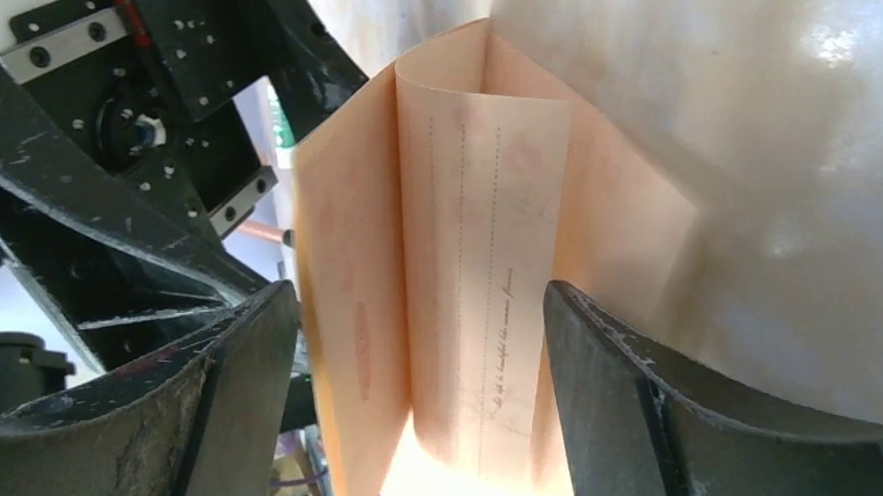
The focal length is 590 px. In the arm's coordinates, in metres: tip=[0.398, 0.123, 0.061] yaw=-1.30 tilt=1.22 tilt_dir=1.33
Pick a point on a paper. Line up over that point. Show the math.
Paper: at (509, 199)
Spot straight below the gripper: (466, 282)
Gap right in the image ≈ 0.008 m
Gap up in the image ≈ 0.026 m
Image right, in the arm's axes = (cos(yaw), sin(yaw)) = (cos(-1.30), sin(-1.30)) = (0.267, -0.964)
Image up, in the arm's axes = (-sin(yaw), cos(yaw)) = (0.964, 0.267)
Move = gap right × image right + gap up × image up = 0.008 × (0.267, -0.964) + 0.026 × (0.964, 0.267) = (0.027, -0.001) m
New position = tip + move = (0.398, 0.123) + (0.027, -0.001) = (0.425, 0.122) m
Length of the move = √(0.027² + (-0.001)²) = 0.027 m
Lined up to begin with (within 0.02 m)? 0.027 ≥ 0.02, so no
